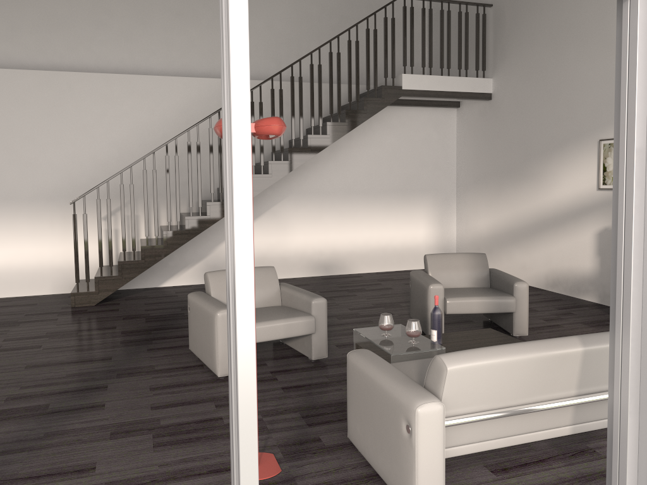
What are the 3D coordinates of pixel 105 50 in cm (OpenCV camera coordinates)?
(-334, -260, 857)

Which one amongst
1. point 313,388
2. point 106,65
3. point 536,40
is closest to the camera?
point 313,388

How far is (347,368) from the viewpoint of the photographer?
3087 millimetres

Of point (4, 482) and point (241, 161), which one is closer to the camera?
point (241, 161)

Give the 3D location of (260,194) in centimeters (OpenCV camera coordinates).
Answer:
(-95, -40, 845)

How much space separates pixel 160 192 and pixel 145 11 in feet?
9.81

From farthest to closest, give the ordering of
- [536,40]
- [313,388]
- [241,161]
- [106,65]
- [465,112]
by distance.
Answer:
[465,112] → [106,65] → [536,40] → [313,388] → [241,161]

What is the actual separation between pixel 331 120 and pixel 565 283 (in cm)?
373

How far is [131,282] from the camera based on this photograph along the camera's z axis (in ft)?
26.0

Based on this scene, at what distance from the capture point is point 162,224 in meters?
8.02

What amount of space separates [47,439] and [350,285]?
17.0 feet

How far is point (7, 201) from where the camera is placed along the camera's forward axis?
7381 mm

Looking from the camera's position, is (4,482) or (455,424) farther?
(4,482)

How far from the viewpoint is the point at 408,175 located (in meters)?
9.20

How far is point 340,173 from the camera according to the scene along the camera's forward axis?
8824mm

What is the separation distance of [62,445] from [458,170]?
7.58 metres

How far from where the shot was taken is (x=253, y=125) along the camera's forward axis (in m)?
2.73

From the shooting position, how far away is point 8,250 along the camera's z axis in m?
7.42

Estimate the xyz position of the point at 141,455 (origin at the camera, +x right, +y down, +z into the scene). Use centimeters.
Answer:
(-99, 128, 305)

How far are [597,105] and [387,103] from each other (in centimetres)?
270

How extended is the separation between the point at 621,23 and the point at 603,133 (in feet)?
15.5

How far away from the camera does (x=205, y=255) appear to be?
824 centimetres

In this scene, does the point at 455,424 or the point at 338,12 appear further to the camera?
the point at 338,12
